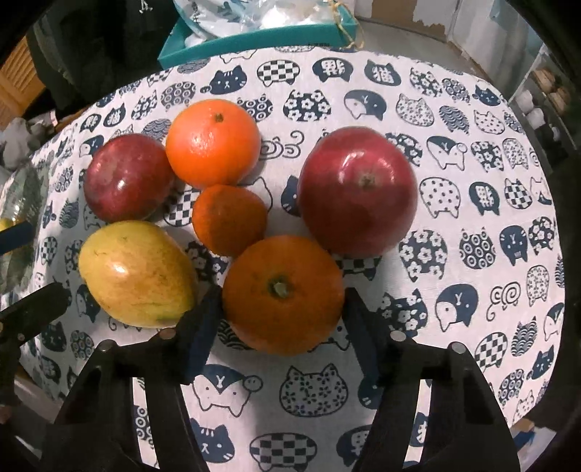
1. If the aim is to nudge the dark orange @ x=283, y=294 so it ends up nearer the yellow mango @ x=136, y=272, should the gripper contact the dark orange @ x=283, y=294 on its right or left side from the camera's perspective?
right
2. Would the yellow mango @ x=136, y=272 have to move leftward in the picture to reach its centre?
no
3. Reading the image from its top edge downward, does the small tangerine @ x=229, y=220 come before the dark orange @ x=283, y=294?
yes
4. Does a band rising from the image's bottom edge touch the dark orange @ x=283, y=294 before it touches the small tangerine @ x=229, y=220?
yes
